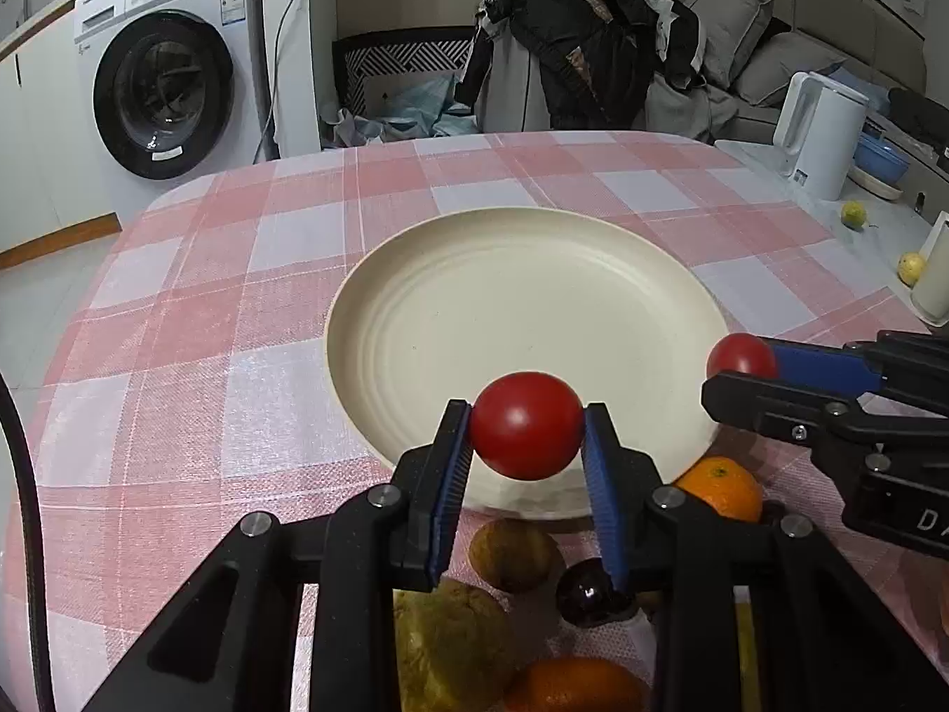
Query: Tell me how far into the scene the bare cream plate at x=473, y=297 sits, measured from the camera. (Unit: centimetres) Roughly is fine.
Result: 24 centimetres
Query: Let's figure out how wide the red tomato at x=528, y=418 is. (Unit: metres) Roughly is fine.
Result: 0.03 metres
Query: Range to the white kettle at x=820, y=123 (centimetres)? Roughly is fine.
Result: 59 centimetres
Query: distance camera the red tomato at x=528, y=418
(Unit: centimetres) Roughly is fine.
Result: 10 centimetres
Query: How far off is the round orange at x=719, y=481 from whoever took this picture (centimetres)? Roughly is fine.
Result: 13 centimetres
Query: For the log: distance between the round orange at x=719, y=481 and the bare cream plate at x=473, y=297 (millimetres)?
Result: 156 millimetres
